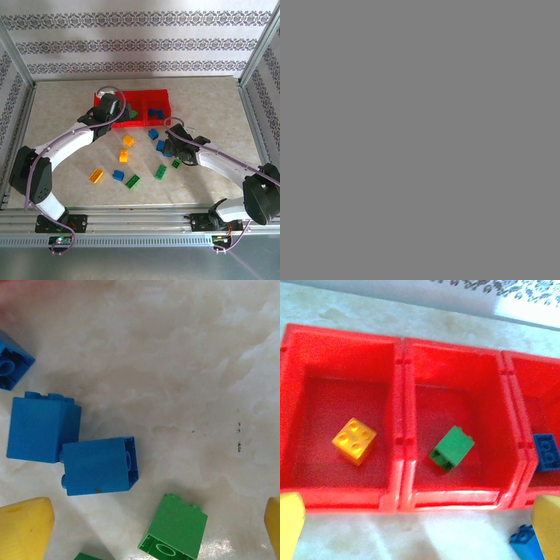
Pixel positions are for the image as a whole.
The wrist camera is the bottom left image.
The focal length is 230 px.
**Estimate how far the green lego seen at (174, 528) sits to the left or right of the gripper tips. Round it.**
From here, 1 cm right.

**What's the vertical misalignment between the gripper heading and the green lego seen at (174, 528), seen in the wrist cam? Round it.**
Shift 4 cm down to line up.

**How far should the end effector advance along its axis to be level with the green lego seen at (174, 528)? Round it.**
Something like 3 cm.

